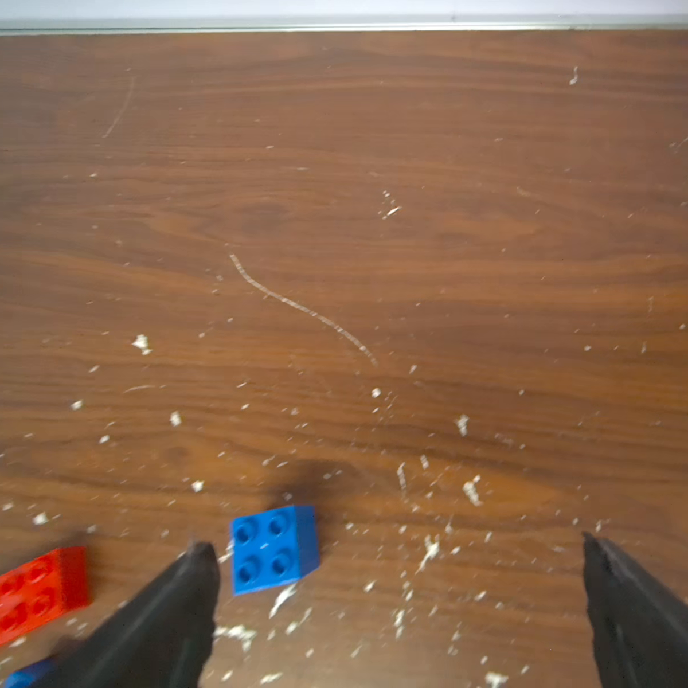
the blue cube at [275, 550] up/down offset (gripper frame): 7.7 cm down
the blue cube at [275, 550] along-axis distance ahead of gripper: 6.2 cm
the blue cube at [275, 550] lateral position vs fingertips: 5.6 cm to the left
